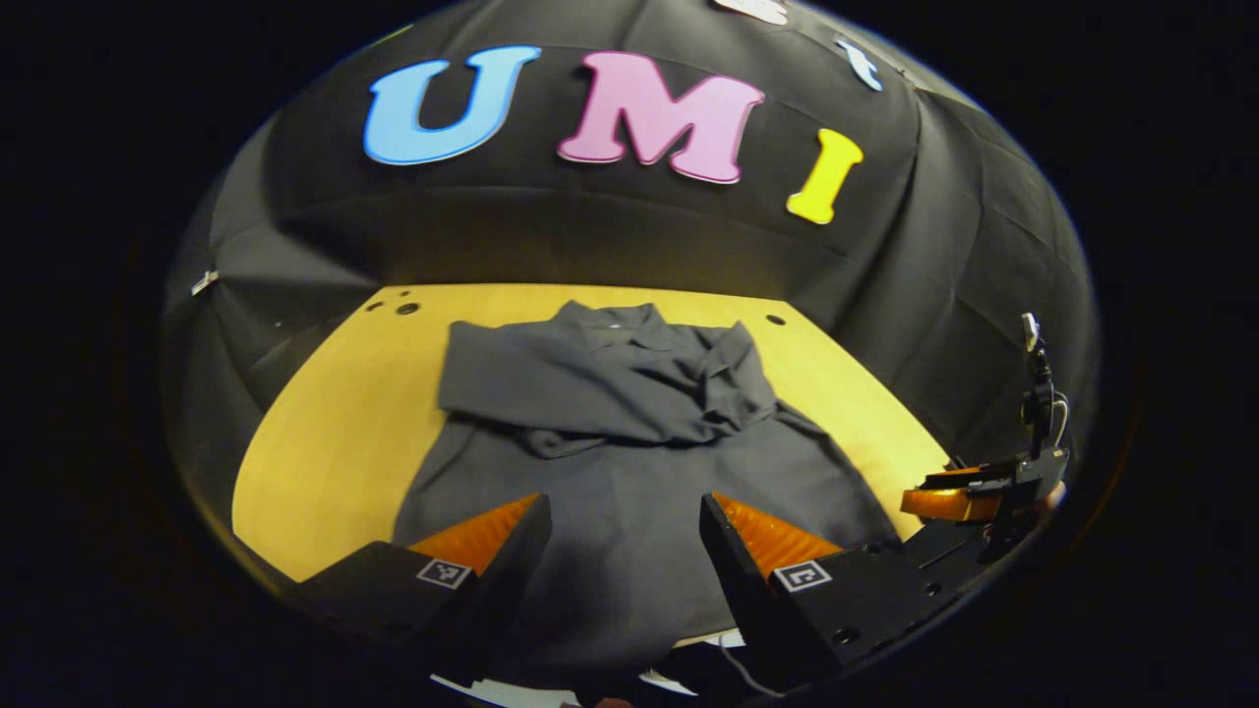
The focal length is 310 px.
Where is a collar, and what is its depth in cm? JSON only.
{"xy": [583, 321], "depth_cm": 54.9}
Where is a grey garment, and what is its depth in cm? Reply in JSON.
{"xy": [618, 411], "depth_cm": 32.7}
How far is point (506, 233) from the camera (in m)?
0.561
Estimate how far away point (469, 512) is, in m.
0.229
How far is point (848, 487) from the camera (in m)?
0.286
